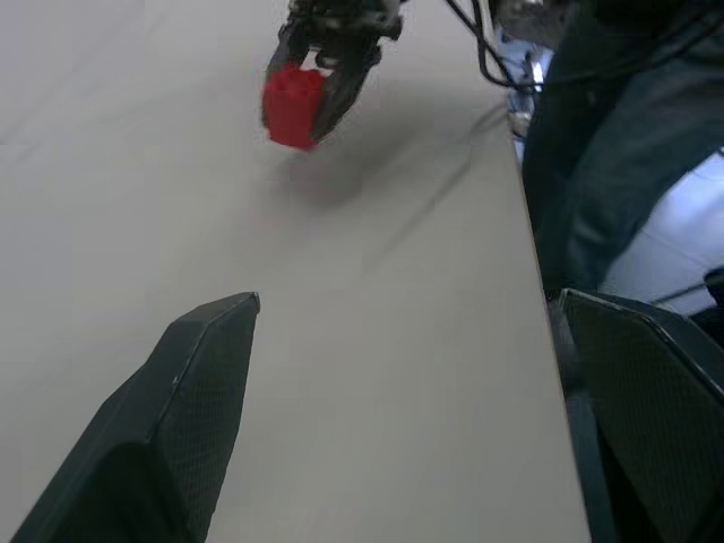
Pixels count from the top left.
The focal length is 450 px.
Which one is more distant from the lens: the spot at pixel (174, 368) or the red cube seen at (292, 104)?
the red cube seen at (292, 104)

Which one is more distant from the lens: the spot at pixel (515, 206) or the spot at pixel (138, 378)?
the spot at pixel (515, 206)

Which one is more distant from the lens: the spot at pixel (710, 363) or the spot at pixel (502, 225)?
the spot at pixel (502, 225)

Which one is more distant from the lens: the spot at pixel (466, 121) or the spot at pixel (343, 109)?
the spot at pixel (466, 121)

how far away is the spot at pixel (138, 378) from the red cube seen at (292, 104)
~9.4 inches

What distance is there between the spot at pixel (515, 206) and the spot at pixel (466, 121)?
~3.8 inches

